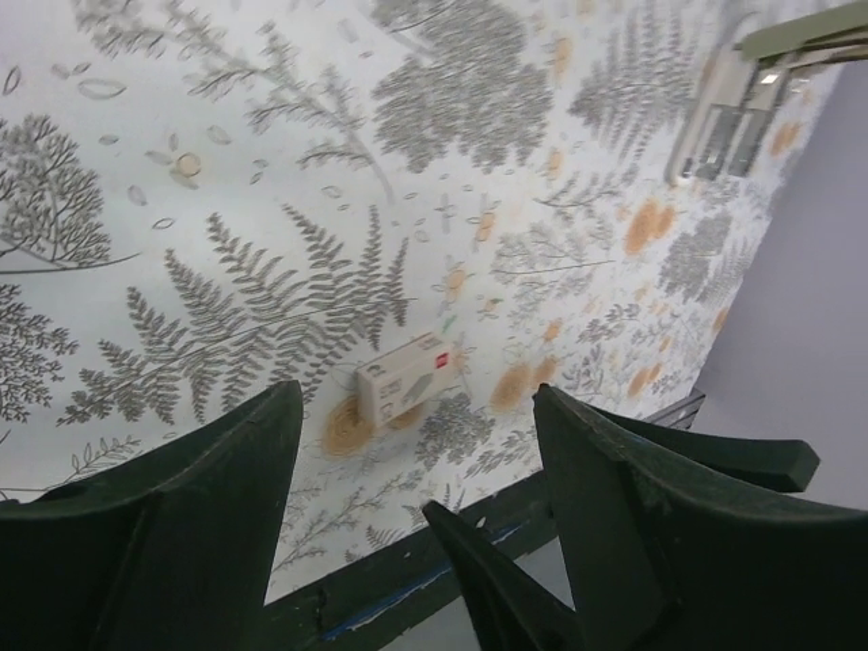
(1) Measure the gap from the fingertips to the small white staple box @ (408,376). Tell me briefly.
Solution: 12.9 centimeters.
